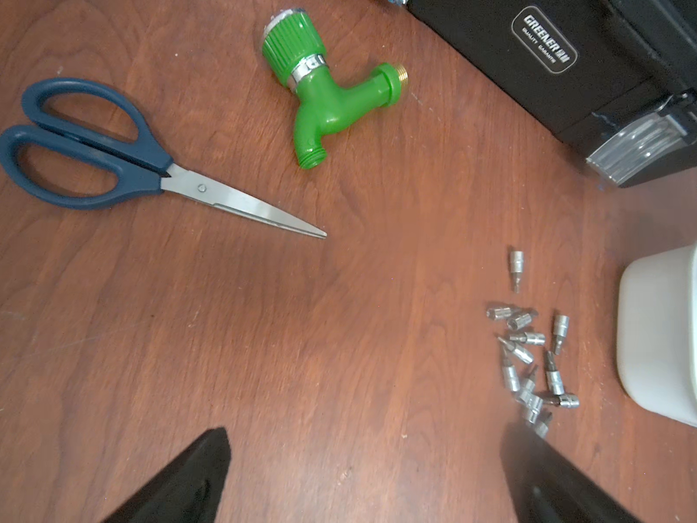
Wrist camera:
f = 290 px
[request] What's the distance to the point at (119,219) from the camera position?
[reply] 0.174 m
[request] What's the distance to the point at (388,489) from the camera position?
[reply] 0.192 m
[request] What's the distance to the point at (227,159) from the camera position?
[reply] 0.197 m
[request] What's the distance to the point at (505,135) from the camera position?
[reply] 0.275 m
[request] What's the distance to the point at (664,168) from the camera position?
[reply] 0.267 m
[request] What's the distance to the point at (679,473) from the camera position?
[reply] 0.274 m
